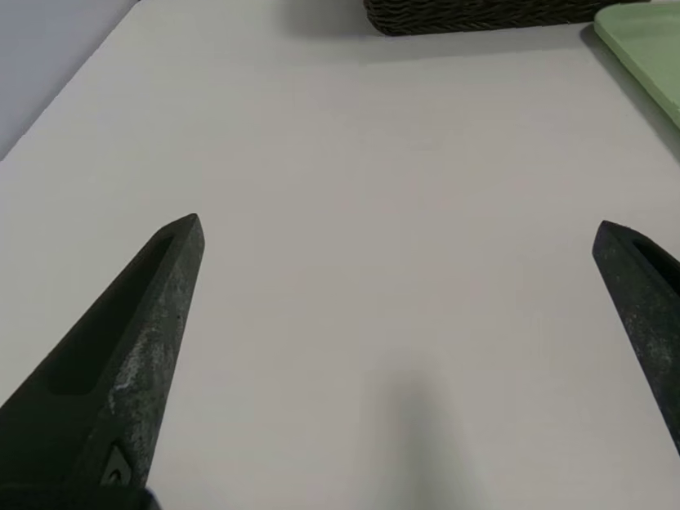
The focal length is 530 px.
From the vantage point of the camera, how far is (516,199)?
0.903 ft

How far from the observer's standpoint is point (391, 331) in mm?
221

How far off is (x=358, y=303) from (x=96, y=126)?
0.256 meters

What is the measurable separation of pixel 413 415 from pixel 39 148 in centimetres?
31.5

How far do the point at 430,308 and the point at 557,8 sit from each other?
0.325 metres

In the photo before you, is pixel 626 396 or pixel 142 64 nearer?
pixel 626 396

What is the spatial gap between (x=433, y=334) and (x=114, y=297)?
150 mm

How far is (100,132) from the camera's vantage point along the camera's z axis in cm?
37.0

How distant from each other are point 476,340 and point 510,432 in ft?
0.134

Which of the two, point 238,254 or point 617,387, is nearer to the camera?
point 617,387

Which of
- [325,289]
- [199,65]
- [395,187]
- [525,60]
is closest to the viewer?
[325,289]

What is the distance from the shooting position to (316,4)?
521mm

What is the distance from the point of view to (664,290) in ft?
0.299

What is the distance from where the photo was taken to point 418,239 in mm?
260

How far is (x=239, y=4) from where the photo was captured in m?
0.540

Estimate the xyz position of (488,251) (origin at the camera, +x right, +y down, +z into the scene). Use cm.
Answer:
(7.1, -0.2, 25.0)

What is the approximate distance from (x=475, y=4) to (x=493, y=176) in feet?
0.665

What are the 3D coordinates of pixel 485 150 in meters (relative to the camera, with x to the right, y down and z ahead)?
(0.087, -0.062, 0.311)

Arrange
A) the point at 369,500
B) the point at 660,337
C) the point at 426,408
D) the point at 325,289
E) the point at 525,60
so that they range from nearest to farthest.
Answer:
the point at 660,337, the point at 369,500, the point at 426,408, the point at 325,289, the point at 525,60

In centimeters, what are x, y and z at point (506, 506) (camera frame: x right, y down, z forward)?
(5.3, 8.0, 16.6)

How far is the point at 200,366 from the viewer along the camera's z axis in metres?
0.217

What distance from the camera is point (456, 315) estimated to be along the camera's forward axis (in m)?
0.223

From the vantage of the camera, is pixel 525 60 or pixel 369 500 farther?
pixel 525 60
